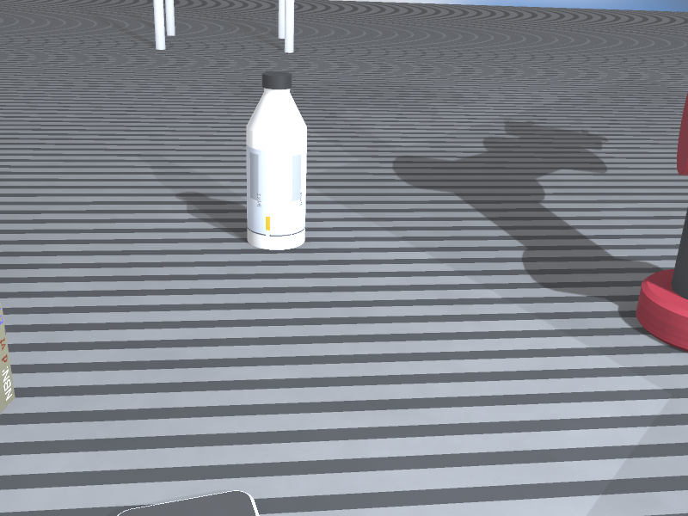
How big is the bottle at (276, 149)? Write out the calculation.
True size: about 18.0 cm
Opposite edges: (276, 71), (276, 249)
Apparent size = 249 - 71 = 178 px
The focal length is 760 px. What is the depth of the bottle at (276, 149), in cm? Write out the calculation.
Distance from the camera = focal length * true size / apparent size = 760 * 18.0 / 178 = 76.9 cm
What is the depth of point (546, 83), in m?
1.925
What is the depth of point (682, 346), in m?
0.621
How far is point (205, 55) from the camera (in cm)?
217.2
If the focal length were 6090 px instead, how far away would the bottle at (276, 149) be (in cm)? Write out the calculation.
Distance from the camera = focal length * true size / apparent size = 6090 * 18.0 / 178 = 615.8 cm
